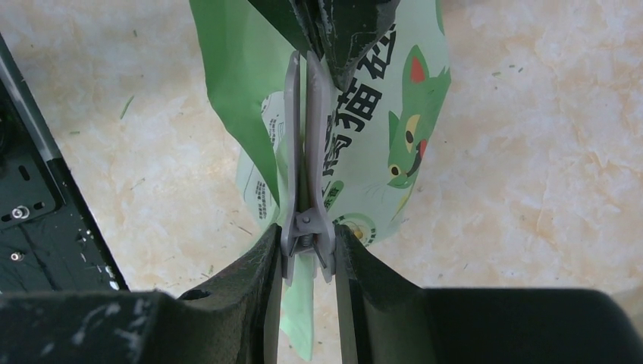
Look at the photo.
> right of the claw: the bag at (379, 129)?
yes
